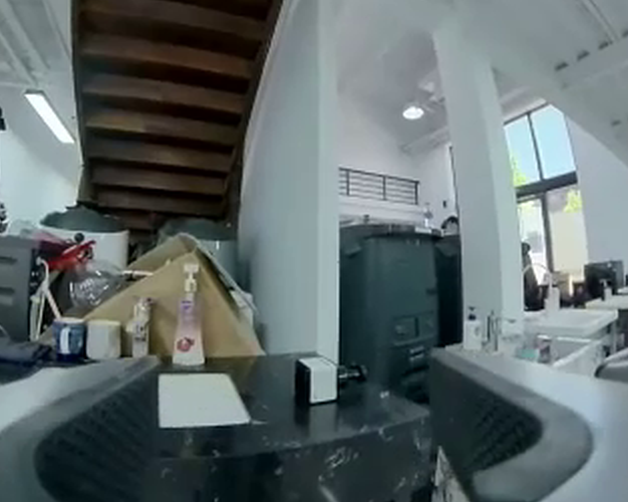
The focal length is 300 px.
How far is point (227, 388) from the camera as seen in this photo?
591mm

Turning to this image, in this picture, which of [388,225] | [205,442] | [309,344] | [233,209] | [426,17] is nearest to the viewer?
[205,442]

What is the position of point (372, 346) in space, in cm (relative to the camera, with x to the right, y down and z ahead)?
(25.4, 42.1, 131.3)

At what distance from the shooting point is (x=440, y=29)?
1595 millimetres

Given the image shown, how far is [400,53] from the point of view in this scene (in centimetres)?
306.4

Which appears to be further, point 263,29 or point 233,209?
point 233,209

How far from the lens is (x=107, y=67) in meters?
1.533

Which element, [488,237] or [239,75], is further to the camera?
[239,75]

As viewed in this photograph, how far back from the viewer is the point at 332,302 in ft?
3.949

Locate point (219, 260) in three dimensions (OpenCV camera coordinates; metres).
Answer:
(-0.566, 0.061, 1.778)

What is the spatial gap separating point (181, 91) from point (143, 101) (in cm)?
27.8

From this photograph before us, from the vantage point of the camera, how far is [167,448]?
340 millimetres

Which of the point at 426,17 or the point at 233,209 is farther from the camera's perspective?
the point at 233,209

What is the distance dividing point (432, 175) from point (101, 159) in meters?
5.251

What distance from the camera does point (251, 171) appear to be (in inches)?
95.65

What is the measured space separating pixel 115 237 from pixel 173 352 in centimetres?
111.9

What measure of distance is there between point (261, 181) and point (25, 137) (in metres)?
2.890

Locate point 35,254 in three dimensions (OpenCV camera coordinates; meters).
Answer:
(-0.842, 0.034, 0.722)

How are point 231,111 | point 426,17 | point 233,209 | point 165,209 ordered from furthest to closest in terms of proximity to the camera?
1. point 233,209
2. point 165,209
3. point 231,111
4. point 426,17

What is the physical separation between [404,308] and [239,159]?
5.503ft

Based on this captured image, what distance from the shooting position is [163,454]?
322mm

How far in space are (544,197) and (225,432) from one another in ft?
20.124

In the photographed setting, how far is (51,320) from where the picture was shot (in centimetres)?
74.5
